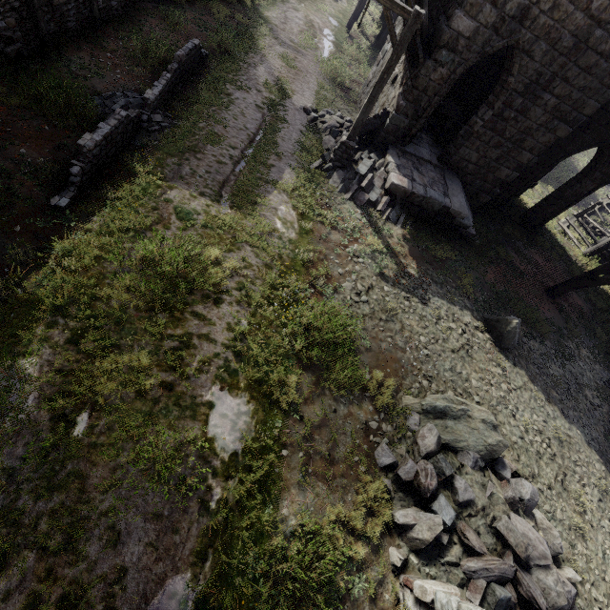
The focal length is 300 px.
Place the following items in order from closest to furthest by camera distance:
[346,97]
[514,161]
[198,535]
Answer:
1. [198,535]
2. [514,161]
3. [346,97]

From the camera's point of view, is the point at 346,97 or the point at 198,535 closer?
the point at 198,535

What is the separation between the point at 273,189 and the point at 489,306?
27.7 feet

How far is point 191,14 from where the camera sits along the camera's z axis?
13438 mm

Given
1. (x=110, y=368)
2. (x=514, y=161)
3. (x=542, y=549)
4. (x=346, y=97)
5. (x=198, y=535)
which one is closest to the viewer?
(x=198, y=535)

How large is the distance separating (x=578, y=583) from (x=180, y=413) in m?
9.12

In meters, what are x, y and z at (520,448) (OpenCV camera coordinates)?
(5.59, 3.71, 7.90)

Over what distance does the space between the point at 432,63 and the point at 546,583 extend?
13.2 m

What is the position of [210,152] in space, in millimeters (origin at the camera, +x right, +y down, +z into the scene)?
(-2777, -4451, 8930)

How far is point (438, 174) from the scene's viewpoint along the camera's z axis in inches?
481

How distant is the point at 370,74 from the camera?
14.7 meters

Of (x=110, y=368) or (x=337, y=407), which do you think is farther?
(x=337, y=407)

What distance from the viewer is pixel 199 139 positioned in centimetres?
905

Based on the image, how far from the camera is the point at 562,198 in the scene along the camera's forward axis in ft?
48.3

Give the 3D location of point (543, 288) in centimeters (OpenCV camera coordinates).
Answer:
(1049, -73, 1341)

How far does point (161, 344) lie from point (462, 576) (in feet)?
21.8

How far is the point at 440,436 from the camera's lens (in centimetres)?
660

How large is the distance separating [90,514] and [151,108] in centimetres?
936

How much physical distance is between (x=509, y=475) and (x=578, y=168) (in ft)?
107

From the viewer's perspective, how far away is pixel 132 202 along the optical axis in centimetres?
698

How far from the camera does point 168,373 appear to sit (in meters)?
5.32

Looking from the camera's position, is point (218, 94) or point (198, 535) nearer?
point (198, 535)

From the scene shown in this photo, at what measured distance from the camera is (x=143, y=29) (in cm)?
1134
